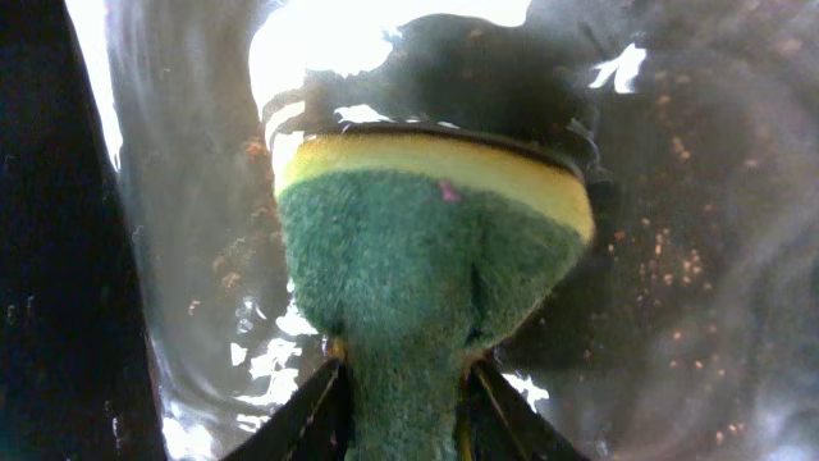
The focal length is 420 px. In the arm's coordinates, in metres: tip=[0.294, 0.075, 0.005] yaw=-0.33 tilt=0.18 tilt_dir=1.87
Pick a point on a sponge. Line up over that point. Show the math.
Sponge: at (422, 243)
Going straight down, the gripper lands at: (404, 381)
Gap right in the picture ~ 0.003 m
Gap up in the picture ~ 0.034 m
Picture right, in the arm's axes = (cos(yaw), sin(yaw)) = (cos(-0.33), sin(-0.33)) = (0.946, -0.324)
Picture up, in the arm's axes = (-sin(yaw), cos(yaw)) = (0.324, 0.946)
Move = gap right * picture right + gap up * picture up = 0.003 * (0.946, -0.324) + 0.034 * (0.324, 0.946) = (0.014, 0.031) m
New position = tip + move = (0.294, 0.075) + (0.014, 0.031) = (0.308, 0.106) m
Distance to move = sqrt(0.014**2 + 0.031**2) = 0.034 m
Lined up to begin with (within 0.02 m)? 0.034 >= 0.02, so no
